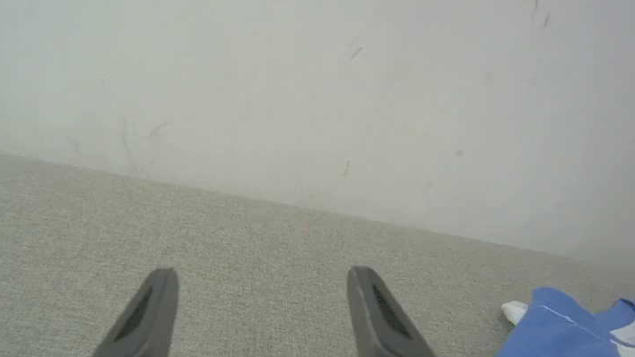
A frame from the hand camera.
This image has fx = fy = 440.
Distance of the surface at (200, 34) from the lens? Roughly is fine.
Close to 46 centimetres.
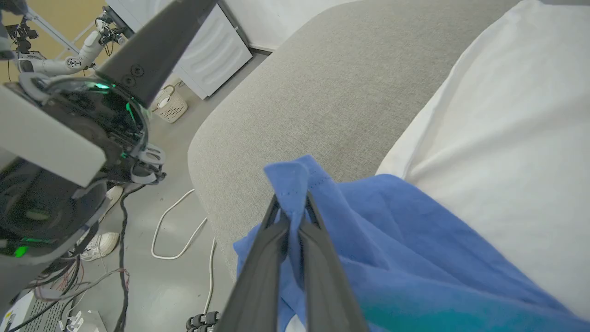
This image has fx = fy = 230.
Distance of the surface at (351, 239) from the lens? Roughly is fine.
Close to 12 centimetres.
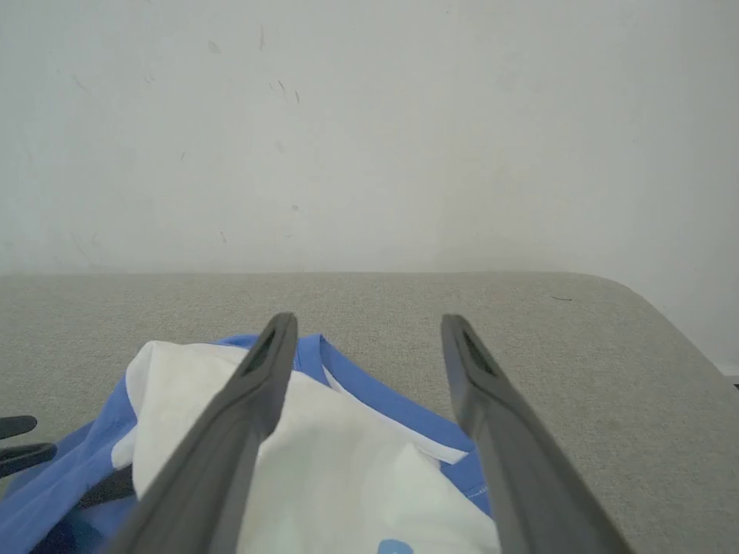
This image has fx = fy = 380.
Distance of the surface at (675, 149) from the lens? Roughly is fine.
Close to 49 centimetres.
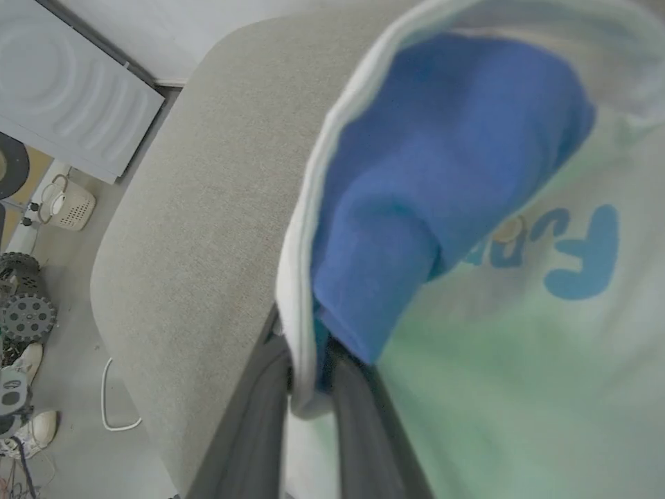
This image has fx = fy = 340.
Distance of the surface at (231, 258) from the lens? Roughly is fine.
Close to 27 centimetres.
